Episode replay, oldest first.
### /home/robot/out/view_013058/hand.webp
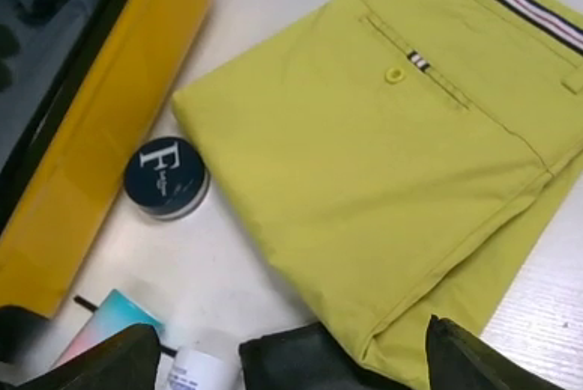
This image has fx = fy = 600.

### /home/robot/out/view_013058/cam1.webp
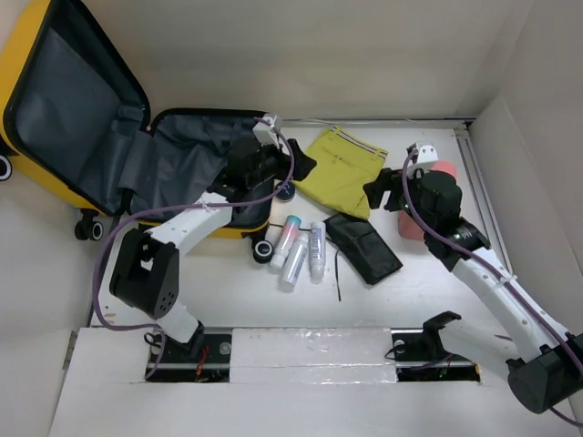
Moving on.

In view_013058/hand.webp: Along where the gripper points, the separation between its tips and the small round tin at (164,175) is 26 cm.
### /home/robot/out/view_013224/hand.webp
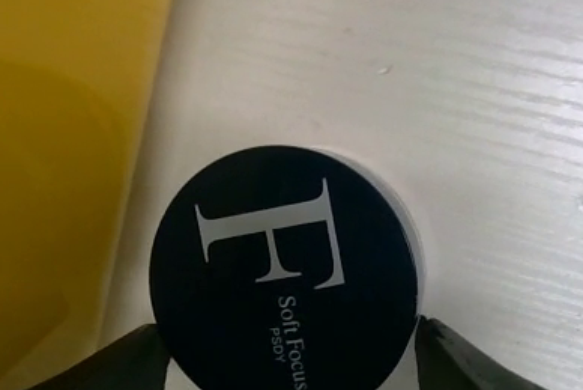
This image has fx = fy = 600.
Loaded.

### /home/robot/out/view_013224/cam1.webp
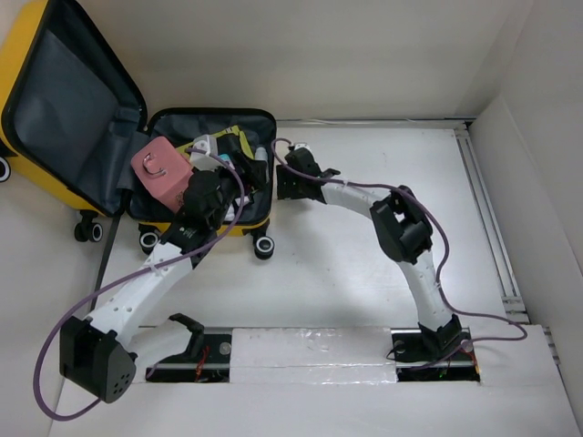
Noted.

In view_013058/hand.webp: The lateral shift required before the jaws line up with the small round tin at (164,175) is 11 cm to the left.
